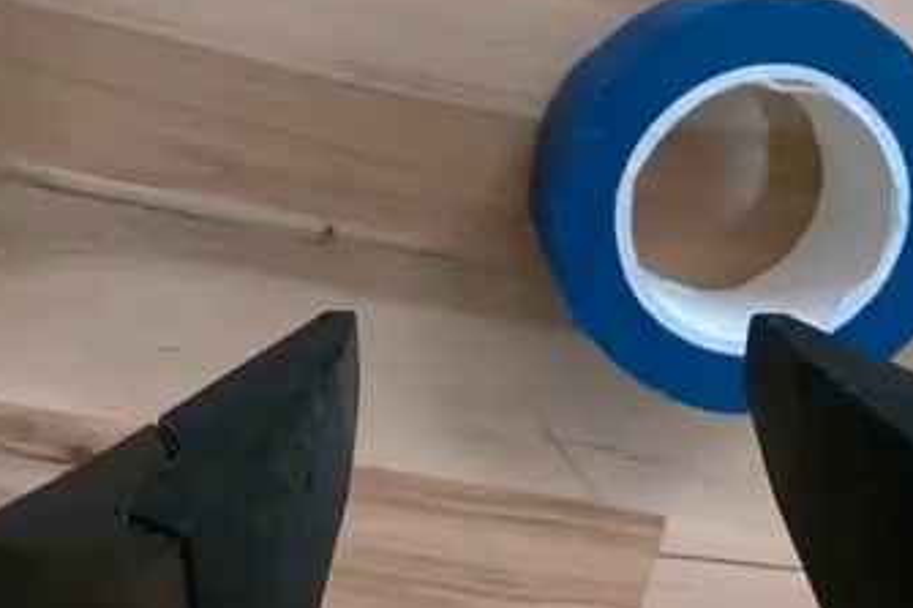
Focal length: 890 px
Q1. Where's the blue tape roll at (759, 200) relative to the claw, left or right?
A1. Right.

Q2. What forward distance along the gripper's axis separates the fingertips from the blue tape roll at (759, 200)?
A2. Approx. 48 millimeters.

